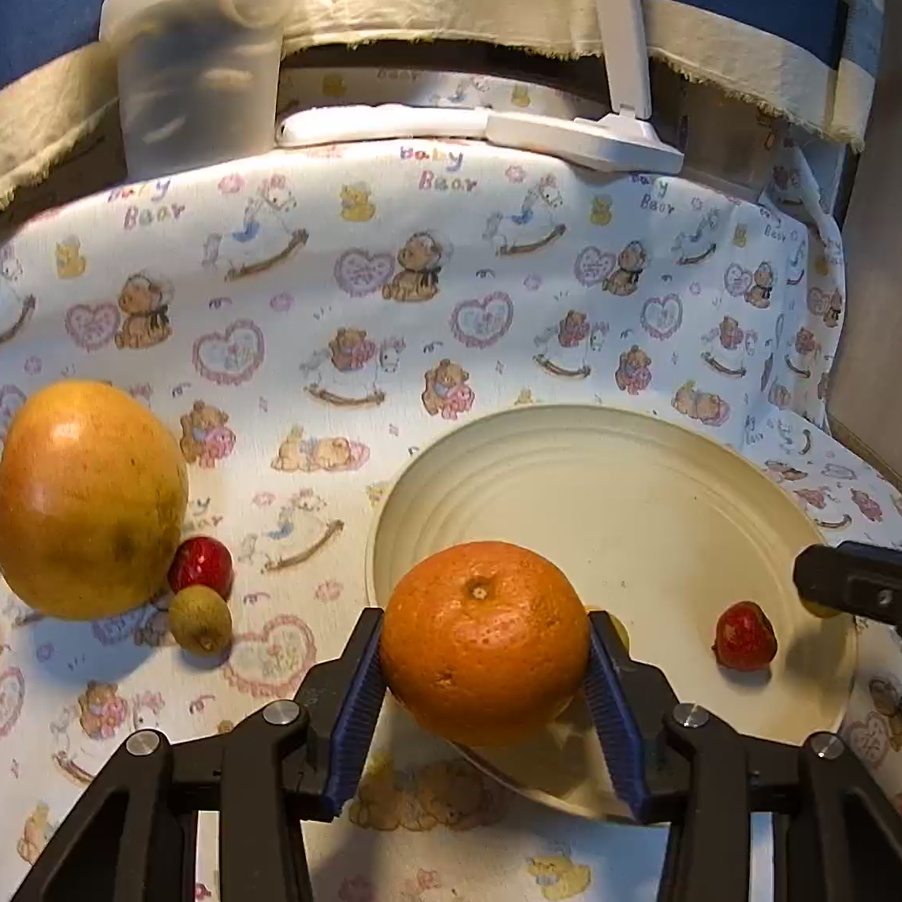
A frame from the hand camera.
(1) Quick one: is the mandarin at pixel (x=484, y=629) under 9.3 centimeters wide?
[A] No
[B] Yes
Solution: [B] Yes
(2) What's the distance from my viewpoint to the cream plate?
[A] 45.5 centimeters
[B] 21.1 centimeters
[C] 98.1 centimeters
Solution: [B] 21.1 centimeters
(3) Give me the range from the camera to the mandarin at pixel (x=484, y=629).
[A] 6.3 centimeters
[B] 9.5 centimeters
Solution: [B] 9.5 centimeters
